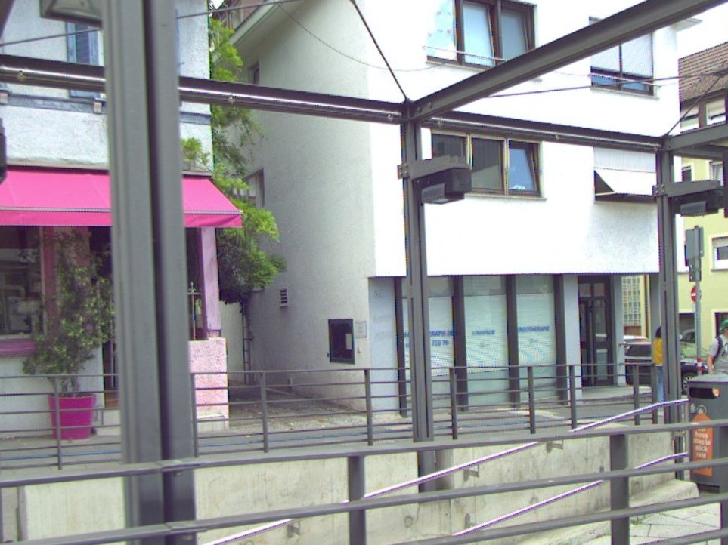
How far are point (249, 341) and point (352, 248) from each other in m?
5.59

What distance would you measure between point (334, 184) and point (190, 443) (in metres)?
6.53

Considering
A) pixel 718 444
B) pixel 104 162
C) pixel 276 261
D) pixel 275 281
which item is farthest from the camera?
pixel 275 281

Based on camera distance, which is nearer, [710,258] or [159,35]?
[159,35]

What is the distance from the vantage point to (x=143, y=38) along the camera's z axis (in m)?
1.34

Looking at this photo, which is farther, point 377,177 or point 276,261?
point 276,261

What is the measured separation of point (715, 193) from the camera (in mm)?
6808

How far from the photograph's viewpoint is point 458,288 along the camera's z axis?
49.1 feet

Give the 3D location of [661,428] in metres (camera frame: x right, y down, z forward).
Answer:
(2.69, 1.37, 6.94)

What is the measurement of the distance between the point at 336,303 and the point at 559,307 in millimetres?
5155

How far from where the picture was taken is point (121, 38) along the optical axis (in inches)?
52.4

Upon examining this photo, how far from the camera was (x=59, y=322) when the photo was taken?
994 centimetres

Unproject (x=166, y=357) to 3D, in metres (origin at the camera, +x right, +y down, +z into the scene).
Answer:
(-3.22, 1.32, 11.81)

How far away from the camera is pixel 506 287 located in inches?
619

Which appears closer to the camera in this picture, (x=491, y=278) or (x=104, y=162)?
(x=104, y=162)

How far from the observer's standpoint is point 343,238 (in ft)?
47.2

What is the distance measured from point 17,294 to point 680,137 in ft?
33.8

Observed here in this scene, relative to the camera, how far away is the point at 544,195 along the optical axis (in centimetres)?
1610

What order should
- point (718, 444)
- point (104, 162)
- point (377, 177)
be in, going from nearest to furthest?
point (104, 162) → point (718, 444) → point (377, 177)

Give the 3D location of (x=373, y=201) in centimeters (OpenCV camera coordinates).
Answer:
(13, -123, 1363)

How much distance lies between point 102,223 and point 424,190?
4026 mm

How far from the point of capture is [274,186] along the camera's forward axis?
676 inches

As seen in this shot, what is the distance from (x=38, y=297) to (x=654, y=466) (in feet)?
27.6
